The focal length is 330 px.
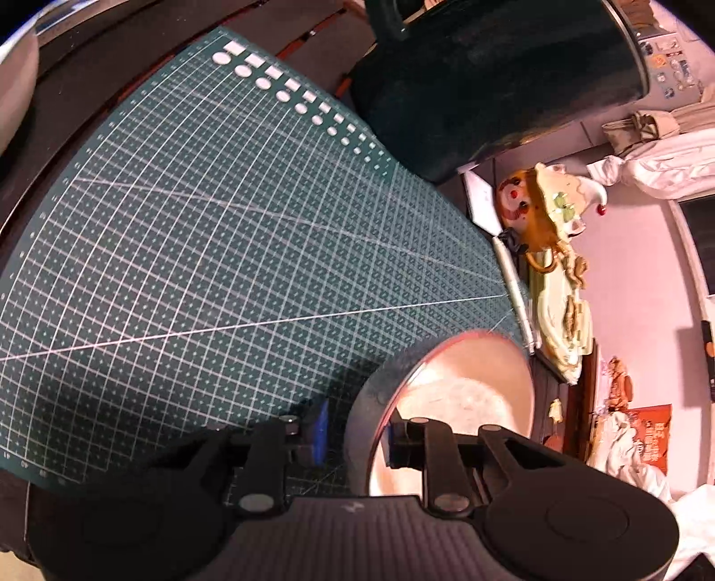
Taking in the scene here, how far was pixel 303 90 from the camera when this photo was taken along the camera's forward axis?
228mm

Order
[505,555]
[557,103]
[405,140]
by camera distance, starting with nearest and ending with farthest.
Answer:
[505,555]
[557,103]
[405,140]

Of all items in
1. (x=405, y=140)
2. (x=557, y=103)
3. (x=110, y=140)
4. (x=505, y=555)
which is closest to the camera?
(x=505, y=555)

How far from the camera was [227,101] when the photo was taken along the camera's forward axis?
181 mm

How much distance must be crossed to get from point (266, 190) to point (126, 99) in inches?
4.88

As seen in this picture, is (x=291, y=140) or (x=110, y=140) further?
(x=291, y=140)

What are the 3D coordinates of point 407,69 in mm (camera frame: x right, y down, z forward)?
(35, -204, 195)

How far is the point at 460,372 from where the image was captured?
0.604ft

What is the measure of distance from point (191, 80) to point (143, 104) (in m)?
0.045

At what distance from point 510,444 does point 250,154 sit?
221 millimetres

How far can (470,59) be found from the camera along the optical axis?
167 millimetres

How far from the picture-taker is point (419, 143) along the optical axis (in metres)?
0.246

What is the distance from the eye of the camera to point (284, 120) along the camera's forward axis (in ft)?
0.696

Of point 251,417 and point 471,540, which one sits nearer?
point 471,540

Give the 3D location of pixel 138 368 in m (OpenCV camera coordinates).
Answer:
(-0.107, 0.018, 0.131)

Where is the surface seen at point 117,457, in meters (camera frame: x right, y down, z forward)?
(-0.115, 0.059, 0.115)

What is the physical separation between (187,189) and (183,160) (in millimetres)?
22

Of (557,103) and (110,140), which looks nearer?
(110,140)

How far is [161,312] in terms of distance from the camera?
0.472 ft

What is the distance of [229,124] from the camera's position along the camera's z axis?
0.182 meters

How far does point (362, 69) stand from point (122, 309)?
26.4cm

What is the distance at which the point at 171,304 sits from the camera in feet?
0.487

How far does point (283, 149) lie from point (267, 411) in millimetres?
180
